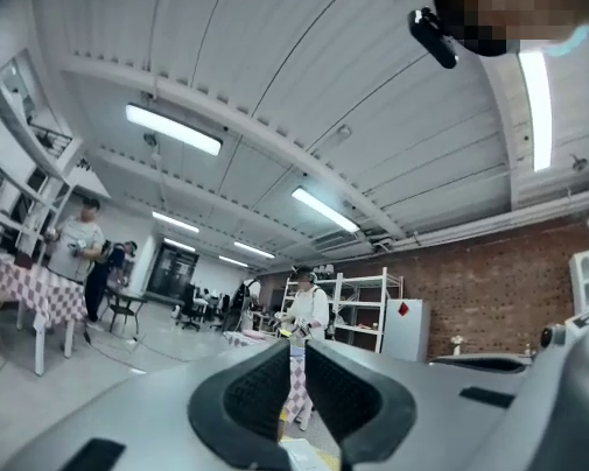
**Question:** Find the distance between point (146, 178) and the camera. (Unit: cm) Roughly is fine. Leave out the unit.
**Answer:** 295

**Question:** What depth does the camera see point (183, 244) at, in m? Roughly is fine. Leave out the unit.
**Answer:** 4.42

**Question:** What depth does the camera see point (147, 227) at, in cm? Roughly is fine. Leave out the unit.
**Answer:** 428

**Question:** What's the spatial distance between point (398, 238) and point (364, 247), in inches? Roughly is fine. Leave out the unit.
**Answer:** 27

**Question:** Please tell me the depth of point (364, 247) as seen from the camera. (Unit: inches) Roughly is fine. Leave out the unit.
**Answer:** 134

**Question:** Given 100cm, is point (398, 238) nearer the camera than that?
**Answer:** no

